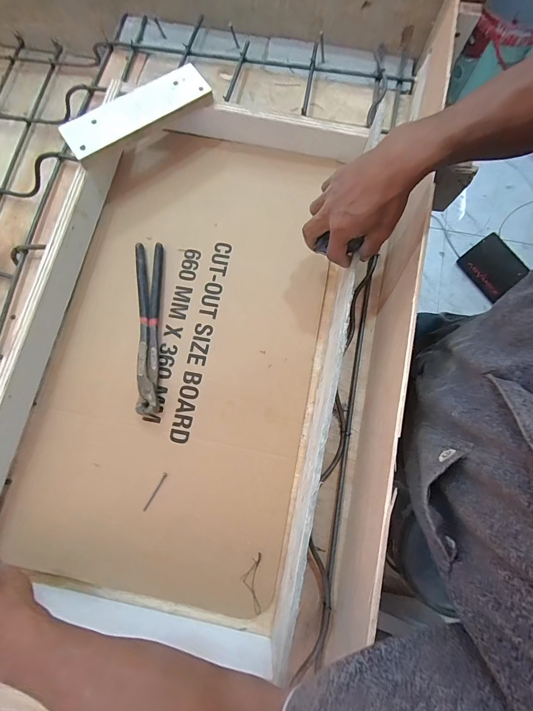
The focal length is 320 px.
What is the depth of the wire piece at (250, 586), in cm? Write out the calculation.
Endpoints: (257, 553), (257, 616)
True span ~ 7.7 cm
Span in the image = 616 - 553 = 63 px
Distance = focal length * true span / span in the image = 320 * 7.7 / 63 = 39.1 cm
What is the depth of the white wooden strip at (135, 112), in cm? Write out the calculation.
Endpoints: (67, 145), (204, 80)
True span ~ 21.5 cm
Span in the image = sqrt((204 - 67)**2 + (145 - 80)**2) = 152 px
Distance = focal length * true span / span in the image = 320 * 21.5 / 152 = 45.3 cm
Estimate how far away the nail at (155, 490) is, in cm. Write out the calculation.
Endpoints: (166, 473), (143, 511)
True span ~ 5.9 cm
Span in the image = sqrt((166 - 143)**2 + (511 - 473)**2) = 44 px
Distance = focal length * true span / span in the image = 320 * 5.9 / 44 = 42.9 cm
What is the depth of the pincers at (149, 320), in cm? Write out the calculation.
Endpoints: (156, 243), (155, 418)
True span ~ 24.9 cm
Span in the image = sqrt((156 - 155)**2 + (418 - 243)**2) = 175 px
Distance = focal length * true span / span in the image = 320 * 24.9 / 175 = 45.5 cm
